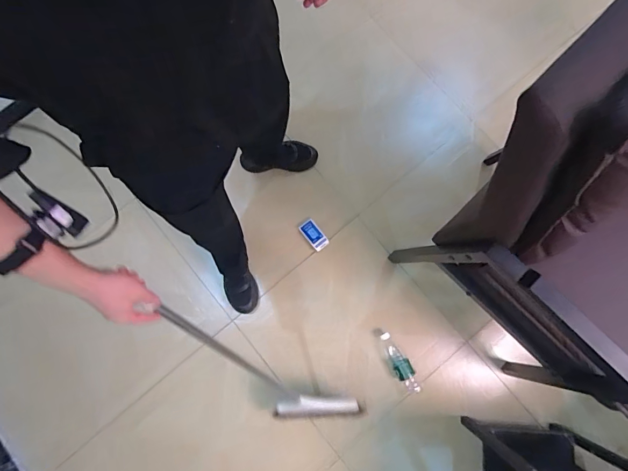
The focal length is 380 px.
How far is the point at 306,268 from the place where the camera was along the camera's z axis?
141.7 cm

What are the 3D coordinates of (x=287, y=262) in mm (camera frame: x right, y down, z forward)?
(-97, 99, 1416)

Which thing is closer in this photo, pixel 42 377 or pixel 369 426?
pixel 369 426

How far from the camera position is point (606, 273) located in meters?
1.140

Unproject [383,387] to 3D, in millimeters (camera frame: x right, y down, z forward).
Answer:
(245, 539, 1354)

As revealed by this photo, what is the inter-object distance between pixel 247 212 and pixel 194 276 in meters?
0.310

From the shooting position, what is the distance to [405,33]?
1.946m

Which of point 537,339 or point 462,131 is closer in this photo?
point 537,339

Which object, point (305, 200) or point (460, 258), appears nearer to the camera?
point (460, 258)

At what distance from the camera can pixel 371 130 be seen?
1.528m

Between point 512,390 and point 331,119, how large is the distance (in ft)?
3.867

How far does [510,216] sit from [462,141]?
926mm

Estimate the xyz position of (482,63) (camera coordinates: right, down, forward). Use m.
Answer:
(0.836, -0.855, 1.891)

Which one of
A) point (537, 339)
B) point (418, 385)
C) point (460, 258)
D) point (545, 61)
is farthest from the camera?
point (545, 61)

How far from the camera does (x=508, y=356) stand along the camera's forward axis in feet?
4.367

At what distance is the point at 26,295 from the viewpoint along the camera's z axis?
1.686 m

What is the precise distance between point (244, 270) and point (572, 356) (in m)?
0.964

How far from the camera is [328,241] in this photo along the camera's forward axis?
4.657 ft

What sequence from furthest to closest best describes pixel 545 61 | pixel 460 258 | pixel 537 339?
pixel 545 61 > pixel 537 339 > pixel 460 258

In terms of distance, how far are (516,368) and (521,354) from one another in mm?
51

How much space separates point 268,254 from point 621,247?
1.110 metres

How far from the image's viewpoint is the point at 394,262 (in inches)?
53.31

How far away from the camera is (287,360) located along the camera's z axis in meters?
1.339
